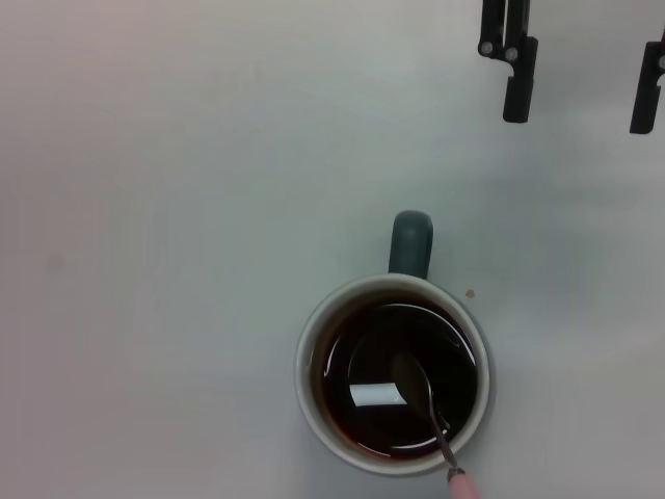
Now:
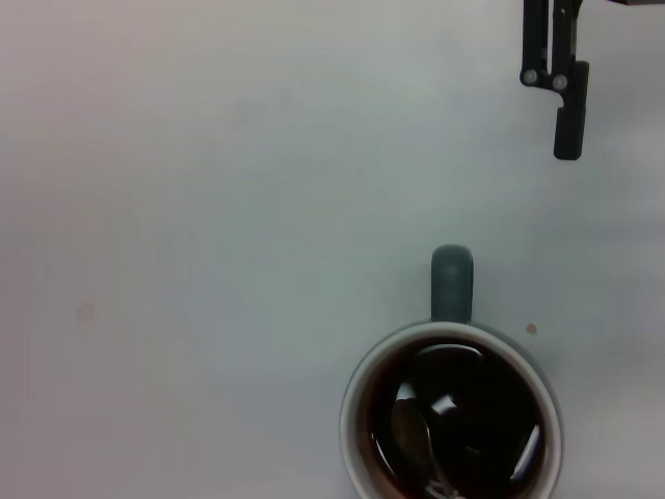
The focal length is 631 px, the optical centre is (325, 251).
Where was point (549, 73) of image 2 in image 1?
[503, 46]
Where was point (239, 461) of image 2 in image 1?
[200, 406]
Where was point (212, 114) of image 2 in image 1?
[191, 78]
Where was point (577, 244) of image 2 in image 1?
[526, 217]
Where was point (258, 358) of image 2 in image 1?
[223, 310]
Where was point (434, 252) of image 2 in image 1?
[396, 217]
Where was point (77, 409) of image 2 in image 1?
[44, 352]
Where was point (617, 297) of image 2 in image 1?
[559, 267]
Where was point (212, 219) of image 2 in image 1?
[186, 178]
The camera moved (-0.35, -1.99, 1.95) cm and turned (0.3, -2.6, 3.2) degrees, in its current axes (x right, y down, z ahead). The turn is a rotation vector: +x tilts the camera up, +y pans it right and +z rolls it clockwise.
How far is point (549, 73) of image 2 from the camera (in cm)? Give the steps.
Match in image 1: (503, 46)
Lens distortion: small
With the camera's turn undone = (503, 46) rotated by (-0.3, 2.6, -3.2) degrees = (522, 36)
Disparity in y = 36 - 73 = -37 px
Pixels from centre = 36 - 251 = -215 px
Depth = (focal length * move down - pixels from centre * move ahead) / disparity = (631 * (-1.99) - (-215) * 1.95) / (-37) = (-1255.69 - (-419.25)) / (-37) = -836.44 / (-37) = 22.6 cm
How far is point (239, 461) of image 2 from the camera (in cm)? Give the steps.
Match in image 1: (200, 406)
Lens distortion: small
With the camera's turn undone = (200, 406) rotated by (-0.3, 2.6, -3.2) degrees = (238, 414)
Disparity in y = 414 - 461 = -47 px
Pixels from centre = 414 - 251 = 163 px
Depth = (focal length * move down - pixels from centre * move ahead) / disparity = (631 * (-1.99) - 163 * 1.95) / (-47) = (-1255.69 - 317.85) / (-47) = -1573.54 / (-47) = 33.5 cm
